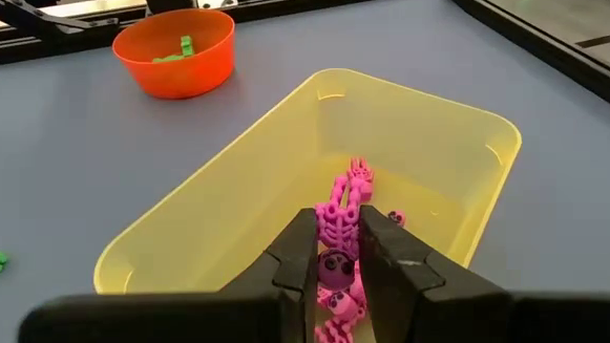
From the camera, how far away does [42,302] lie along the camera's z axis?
0.639 ft

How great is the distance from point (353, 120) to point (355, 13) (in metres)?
0.275

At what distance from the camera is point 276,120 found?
0.672 ft

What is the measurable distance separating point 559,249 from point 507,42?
26.5cm

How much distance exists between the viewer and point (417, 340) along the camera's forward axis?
0.064m

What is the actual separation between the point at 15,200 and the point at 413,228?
28.8cm

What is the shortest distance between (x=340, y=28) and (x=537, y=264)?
0.336 metres

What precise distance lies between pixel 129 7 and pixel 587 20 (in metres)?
2.844

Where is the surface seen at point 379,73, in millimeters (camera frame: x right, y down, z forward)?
(75, -98, 344)

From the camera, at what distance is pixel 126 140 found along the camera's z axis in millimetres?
295

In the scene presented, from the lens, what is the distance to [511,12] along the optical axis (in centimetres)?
38.5

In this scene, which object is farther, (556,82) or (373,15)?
(373,15)

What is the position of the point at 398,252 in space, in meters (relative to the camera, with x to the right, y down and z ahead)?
(0.020, 0.018, 0.074)

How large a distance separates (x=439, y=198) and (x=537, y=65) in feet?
0.714

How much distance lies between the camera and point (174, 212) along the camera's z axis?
16.4 centimetres

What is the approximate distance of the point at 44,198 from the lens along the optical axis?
0.252 metres

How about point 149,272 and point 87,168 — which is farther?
point 87,168

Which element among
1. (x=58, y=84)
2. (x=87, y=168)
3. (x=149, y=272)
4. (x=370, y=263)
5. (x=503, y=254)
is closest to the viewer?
(x=370, y=263)

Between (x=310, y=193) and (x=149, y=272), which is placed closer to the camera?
(x=149, y=272)

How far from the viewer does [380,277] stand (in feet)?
0.272

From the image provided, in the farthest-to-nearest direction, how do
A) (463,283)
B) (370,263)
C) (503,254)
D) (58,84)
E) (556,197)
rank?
1. (58,84)
2. (556,197)
3. (503,254)
4. (370,263)
5. (463,283)

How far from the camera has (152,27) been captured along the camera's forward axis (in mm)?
369

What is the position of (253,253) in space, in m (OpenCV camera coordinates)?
(-0.031, 0.050, 0.208)
